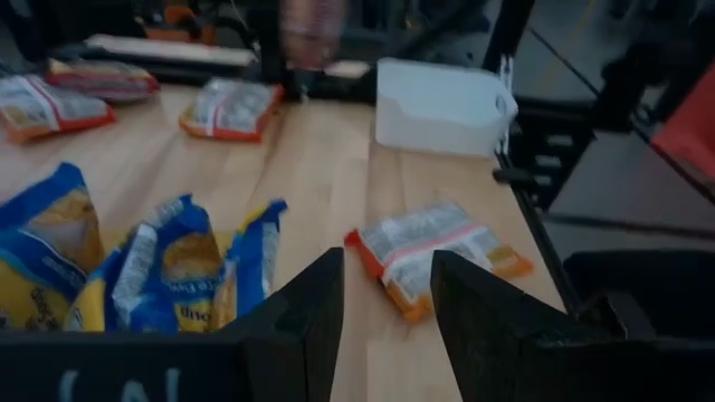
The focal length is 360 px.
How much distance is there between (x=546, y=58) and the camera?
141.90 inches

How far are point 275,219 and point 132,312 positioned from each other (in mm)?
109

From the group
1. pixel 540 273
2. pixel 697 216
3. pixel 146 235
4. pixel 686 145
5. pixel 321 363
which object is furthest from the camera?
pixel 686 145

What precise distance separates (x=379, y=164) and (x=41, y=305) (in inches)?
14.94

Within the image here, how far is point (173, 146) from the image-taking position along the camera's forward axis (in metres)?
0.481

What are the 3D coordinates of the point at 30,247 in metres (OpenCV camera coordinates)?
(-0.184, 0.024, 0.200)

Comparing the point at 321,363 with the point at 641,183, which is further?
the point at 641,183

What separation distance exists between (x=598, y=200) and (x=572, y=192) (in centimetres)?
14.1

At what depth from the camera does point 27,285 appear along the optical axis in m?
0.199

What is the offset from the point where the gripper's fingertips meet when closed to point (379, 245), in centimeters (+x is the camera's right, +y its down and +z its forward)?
(0.8, 2.0, 23.9)

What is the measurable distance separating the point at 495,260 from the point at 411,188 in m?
0.164

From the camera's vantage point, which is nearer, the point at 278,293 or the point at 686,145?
the point at 278,293

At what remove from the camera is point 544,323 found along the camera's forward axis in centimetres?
6.2

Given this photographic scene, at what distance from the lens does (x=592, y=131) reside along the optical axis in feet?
2.152

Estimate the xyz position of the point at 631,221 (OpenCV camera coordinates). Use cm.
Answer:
(144.2, 9.1, 189.9)

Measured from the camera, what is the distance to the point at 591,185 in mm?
2114

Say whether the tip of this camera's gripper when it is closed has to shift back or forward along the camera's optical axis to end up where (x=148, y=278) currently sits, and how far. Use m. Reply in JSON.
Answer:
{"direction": "forward", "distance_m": 0.082}

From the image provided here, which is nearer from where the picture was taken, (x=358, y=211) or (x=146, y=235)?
(x=146, y=235)

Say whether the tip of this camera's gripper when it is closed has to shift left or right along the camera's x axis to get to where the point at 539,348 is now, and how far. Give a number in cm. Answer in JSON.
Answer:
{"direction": "right", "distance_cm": 1.7}

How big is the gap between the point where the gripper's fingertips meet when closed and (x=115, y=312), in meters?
0.153

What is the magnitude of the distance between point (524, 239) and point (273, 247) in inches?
12.05

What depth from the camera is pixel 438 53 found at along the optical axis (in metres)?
3.318

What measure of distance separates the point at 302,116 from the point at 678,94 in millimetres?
3137

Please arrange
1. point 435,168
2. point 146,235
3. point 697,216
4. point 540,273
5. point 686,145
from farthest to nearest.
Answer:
point 686,145
point 697,216
point 435,168
point 540,273
point 146,235

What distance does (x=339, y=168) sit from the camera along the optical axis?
487 millimetres

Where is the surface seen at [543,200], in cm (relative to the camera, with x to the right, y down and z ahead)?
(37.9, -0.9, 74.3)

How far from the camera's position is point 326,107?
610 mm
